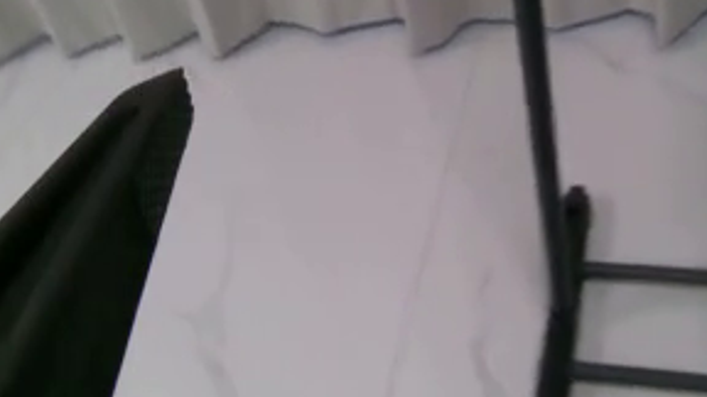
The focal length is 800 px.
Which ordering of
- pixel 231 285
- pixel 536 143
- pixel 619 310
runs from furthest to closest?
pixel 231 285 → pixel 619 310 → pixel 536 143

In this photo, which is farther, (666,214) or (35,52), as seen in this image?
(35,52)

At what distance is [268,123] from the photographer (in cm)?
130.2

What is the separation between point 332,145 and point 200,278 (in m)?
0.288

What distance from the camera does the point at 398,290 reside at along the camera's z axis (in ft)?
3.281

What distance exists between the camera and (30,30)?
1610 mm

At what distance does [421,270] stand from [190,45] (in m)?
0.751

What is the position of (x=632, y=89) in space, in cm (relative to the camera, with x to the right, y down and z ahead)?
(43.0, -16.7, 117.5)

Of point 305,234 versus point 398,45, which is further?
point 398,45

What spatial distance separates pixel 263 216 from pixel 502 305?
37.5cm

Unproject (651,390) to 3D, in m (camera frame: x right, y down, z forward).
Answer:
(0.315, 0.203, 0.828)

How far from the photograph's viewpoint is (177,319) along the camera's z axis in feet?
3.422

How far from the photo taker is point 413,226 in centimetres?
107.0

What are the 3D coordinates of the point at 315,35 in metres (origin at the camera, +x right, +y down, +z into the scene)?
(-0.066, -0.302, 1.459)

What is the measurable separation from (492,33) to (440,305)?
582 millimetres

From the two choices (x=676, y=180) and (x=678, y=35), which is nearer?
(x=676, y=180)

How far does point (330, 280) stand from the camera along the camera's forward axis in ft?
3.391

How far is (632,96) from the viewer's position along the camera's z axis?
1.161 metres

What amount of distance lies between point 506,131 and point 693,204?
29.4 centimetres

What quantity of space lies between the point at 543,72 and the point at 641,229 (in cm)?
40.5

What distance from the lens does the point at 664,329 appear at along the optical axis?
2.862ft

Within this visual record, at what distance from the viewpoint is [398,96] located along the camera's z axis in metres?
1.279

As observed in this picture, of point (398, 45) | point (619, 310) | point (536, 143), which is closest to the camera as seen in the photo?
point (536, 143)
